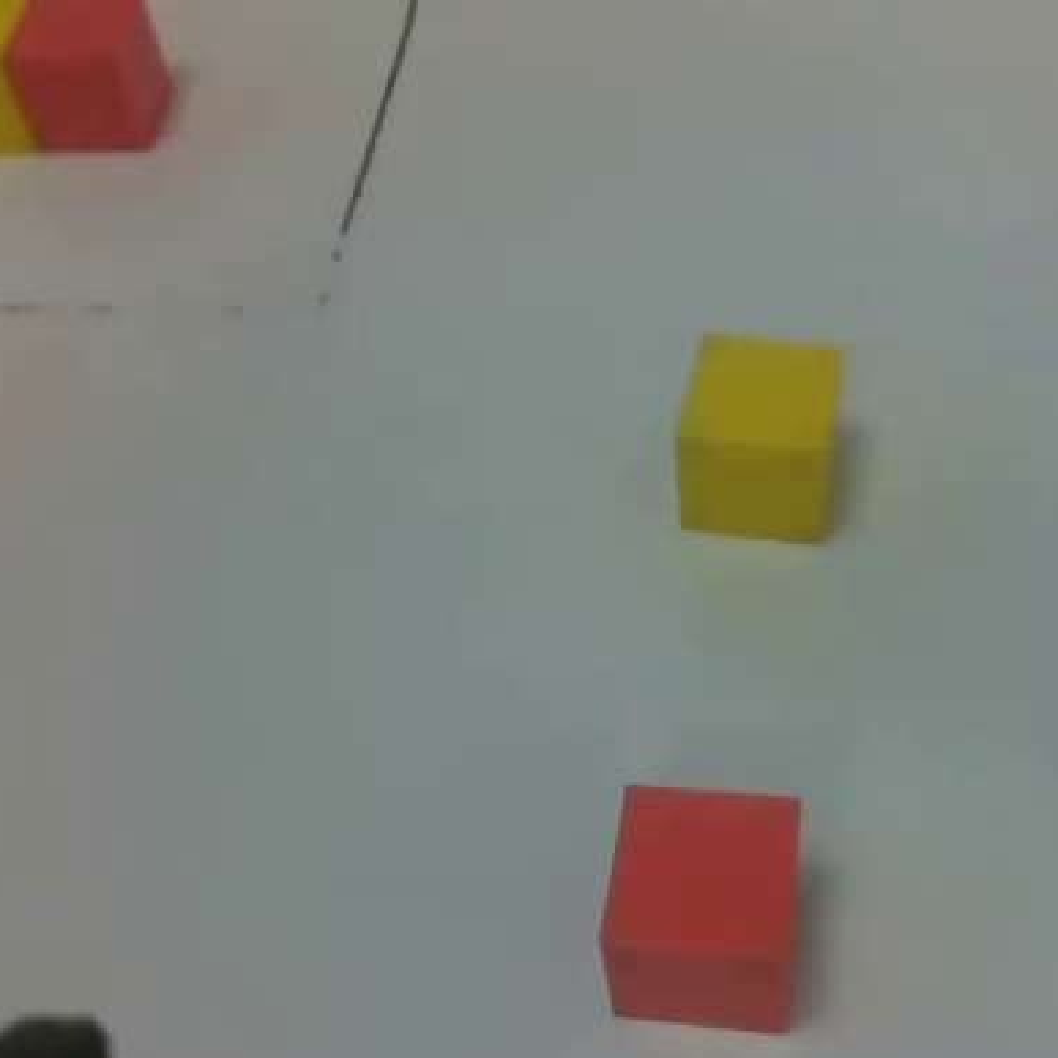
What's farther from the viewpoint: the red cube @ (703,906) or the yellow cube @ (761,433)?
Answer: the yellow cube
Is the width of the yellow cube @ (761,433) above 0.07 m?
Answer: no
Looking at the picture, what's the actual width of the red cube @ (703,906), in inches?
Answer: 1.6 in
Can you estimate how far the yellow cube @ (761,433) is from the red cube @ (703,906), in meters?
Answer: 0.143 m
